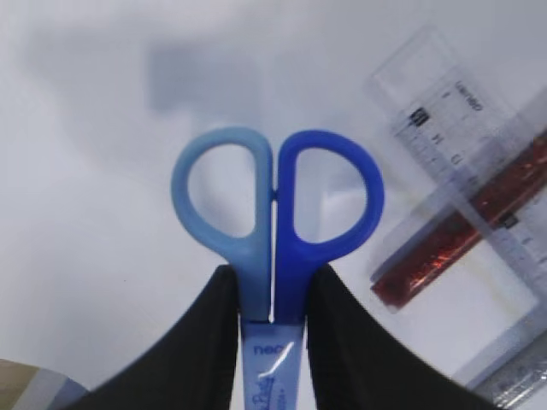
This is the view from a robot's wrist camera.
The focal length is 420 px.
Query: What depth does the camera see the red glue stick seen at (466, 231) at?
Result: 156 millimeters.
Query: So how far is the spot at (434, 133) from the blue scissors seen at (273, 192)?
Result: 70 millimeters.
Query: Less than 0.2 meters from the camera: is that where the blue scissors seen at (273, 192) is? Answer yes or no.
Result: Yes.
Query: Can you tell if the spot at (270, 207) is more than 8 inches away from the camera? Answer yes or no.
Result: No.
